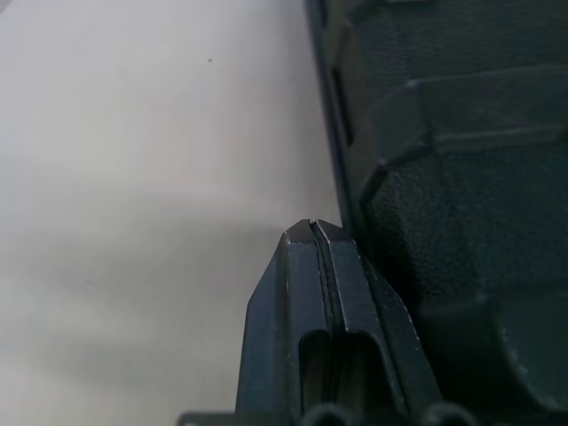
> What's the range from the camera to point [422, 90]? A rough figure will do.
7 cm
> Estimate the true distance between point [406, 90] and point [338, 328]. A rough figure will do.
5 cm
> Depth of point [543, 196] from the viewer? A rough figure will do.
6 cm
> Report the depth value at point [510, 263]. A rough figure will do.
6 cm
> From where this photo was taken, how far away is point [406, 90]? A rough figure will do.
7 cm
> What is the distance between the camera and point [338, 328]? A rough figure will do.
6 cm
